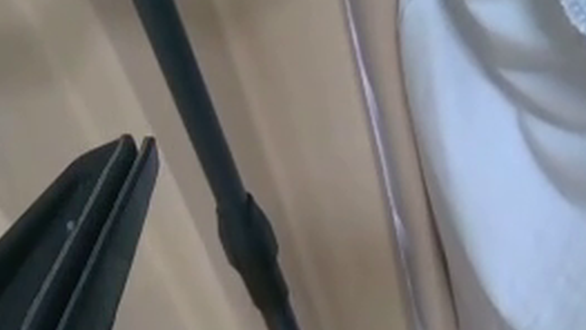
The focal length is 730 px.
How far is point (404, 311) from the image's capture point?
40.84 inches

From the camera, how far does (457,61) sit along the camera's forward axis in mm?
578

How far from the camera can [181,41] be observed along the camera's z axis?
510 mm

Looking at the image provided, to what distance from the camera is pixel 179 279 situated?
94.8 cm

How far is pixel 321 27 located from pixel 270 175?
193 mm

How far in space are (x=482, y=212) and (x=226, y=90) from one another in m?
0.297

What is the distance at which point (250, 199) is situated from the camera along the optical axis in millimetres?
607

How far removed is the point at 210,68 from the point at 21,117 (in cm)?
19.8

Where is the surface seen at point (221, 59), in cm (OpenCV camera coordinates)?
(-7.0, -10.4, 73.9)

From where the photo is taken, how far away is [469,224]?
2.082 feet

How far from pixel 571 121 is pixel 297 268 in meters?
0.496

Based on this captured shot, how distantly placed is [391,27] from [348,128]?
13.3 cm

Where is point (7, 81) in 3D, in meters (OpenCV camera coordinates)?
(-0.275, -0.080, 0.736)

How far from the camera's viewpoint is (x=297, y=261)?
3.086ft

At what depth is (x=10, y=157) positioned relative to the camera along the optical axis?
0.792 metres

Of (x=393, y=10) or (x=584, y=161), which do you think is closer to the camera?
(x=584, y=161)

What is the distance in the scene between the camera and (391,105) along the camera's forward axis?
2.625 feet

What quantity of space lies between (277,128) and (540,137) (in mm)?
322

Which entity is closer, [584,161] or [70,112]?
[584,161]

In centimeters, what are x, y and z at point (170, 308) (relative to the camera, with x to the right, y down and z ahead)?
(-16.2, 19.4, 98.5)
